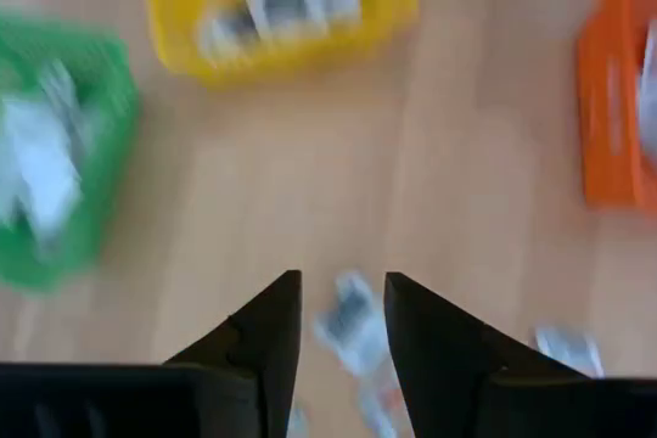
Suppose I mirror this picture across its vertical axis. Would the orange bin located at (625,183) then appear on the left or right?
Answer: left
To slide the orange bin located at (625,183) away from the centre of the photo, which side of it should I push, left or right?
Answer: left
